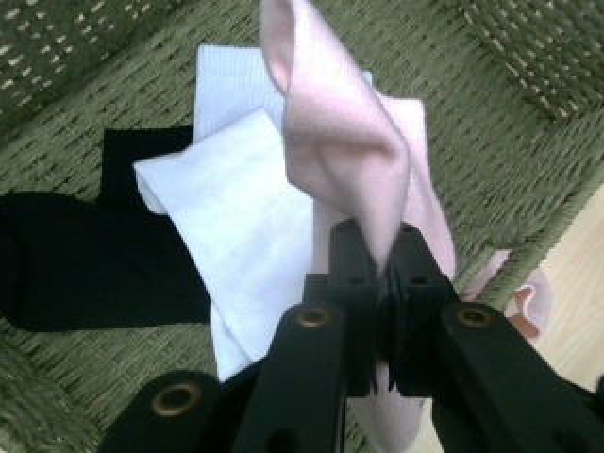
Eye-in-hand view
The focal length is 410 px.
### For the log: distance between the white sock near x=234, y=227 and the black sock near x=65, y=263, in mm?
97 millimeters.

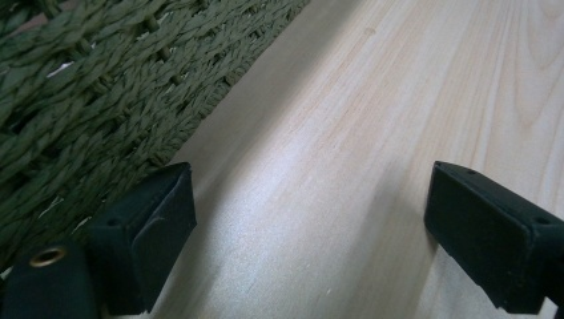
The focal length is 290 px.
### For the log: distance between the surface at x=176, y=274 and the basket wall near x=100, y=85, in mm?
60 millimeters.

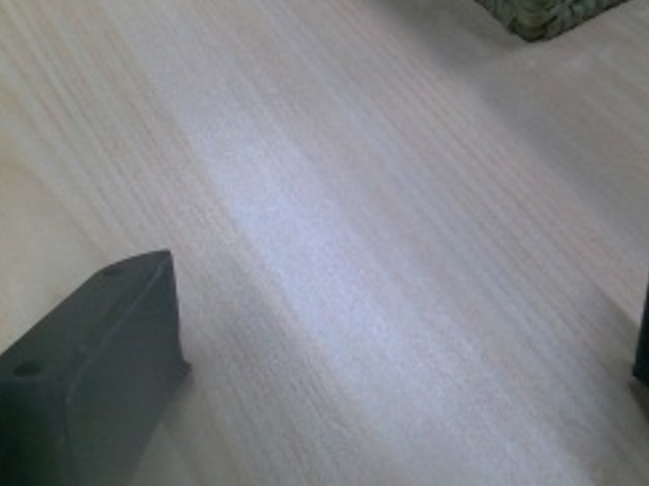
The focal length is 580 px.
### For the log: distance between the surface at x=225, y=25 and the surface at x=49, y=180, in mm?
56 millimeters.

